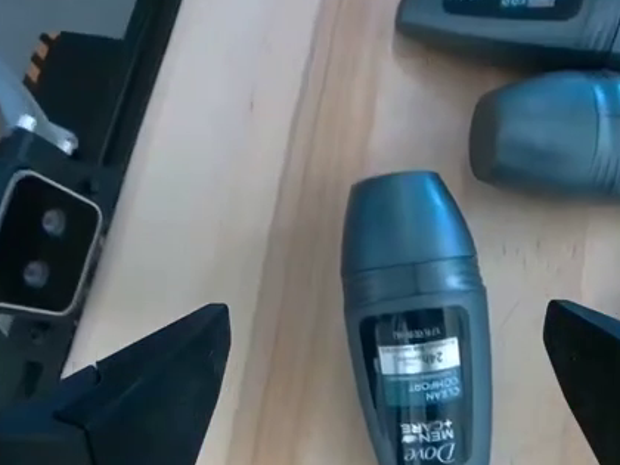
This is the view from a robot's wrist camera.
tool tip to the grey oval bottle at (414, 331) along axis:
2.9 centimetres.
